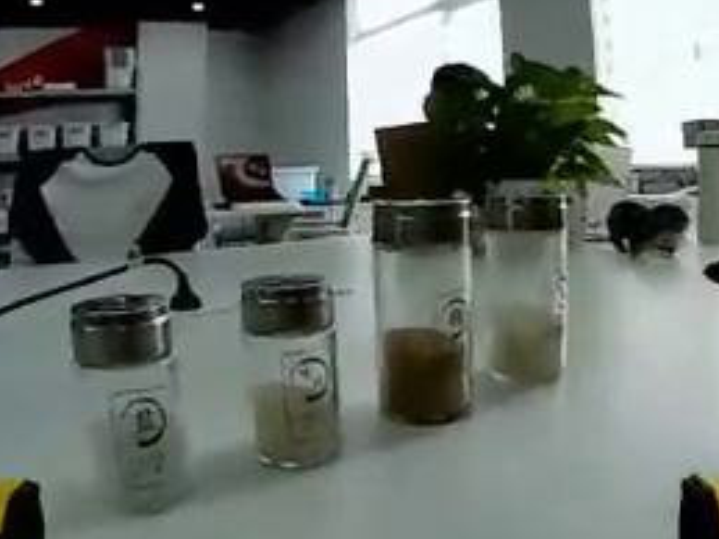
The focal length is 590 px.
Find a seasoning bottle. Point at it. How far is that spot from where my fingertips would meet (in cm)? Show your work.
Where the fingertips would meet: at (354, 457), depth ≈ 12.4 cm
Seasoning bottle: at (287, 309), depth ≈ 25.8 cm
Ahead = object depth - fingertip depth = 25.8 - 12.4 = 13.4 cm
Right of the fingertips ≈ -3.3 cm
Down from the fingertips ≈ -1.6 cm
Distance = sqrt(ahead^2 + right^2 + down^2) = sqrt(13.4^2 + (-3.3)^2 + (-1.6)^2) = 13.9 cm
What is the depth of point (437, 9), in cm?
357.9
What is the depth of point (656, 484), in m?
0.217
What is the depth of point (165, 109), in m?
4.992
